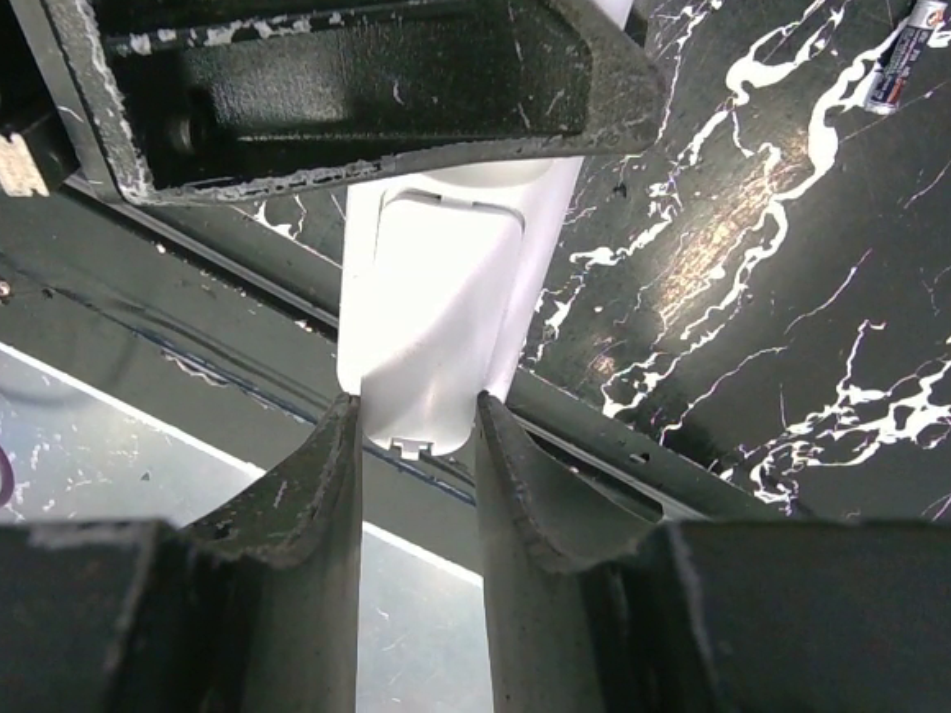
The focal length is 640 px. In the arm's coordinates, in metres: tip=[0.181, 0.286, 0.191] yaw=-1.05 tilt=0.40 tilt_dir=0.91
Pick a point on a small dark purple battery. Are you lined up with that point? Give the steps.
Small dark purple battery: pixel (928, 15)
Going straight down, the gripper lands at: (430, 410)
Error right in the image ≈ 0.164 m
Error up in the image ≈ 0.074 m
Image right, in the arm's axes = (cos(yaw), sin(yaw)) = (cos(-1.05), sin(-1.05)) = (0.498, -0.867)
Image up, in the arm's axes = (-sin(yaw), cos(yaw)) = (0.867, 0.498)
Move = error right × image right + error up × image up = 0.164 × (0.498, -0.867) + 0.074 × (0.867, 0.498) = (0.146, -0.105) m
Target = tip + move = (0.181, 0.286) + (0.146, -0.105) = (0.327, 0.181) m
Distance to move = √(0.146² + (-0.105)²) = 0.180 m
Lined up (within 0.02 m)? 0.180 ≥ 0.02, so no
